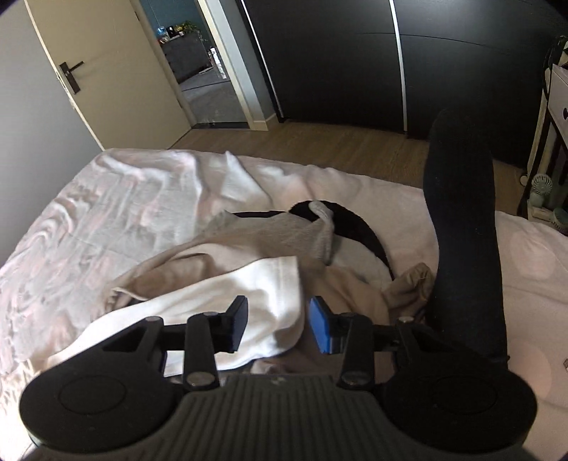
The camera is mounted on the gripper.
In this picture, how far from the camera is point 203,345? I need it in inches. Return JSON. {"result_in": 2.8}
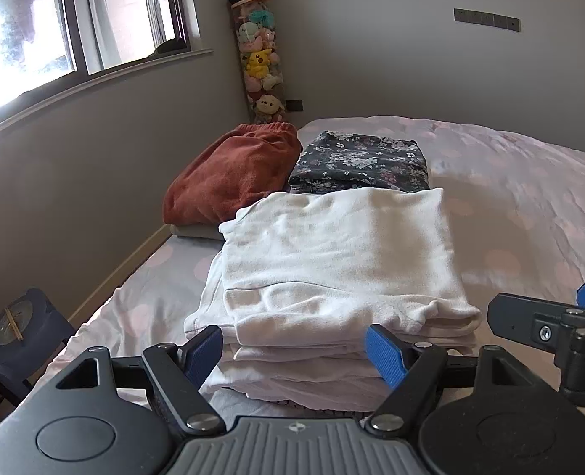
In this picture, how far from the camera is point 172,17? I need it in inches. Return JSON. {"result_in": 57.3}
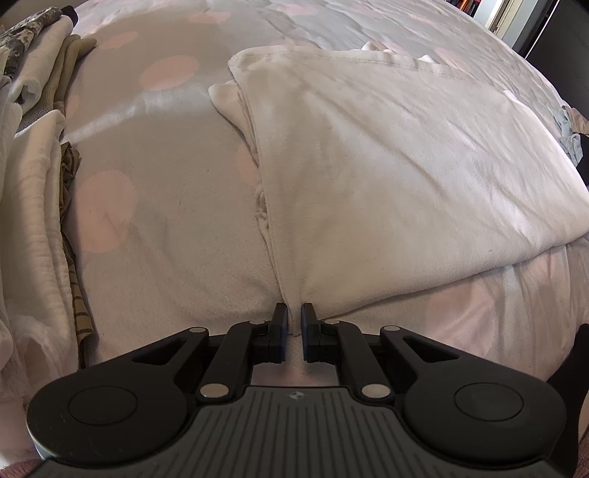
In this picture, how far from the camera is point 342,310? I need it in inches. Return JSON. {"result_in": 5.9}
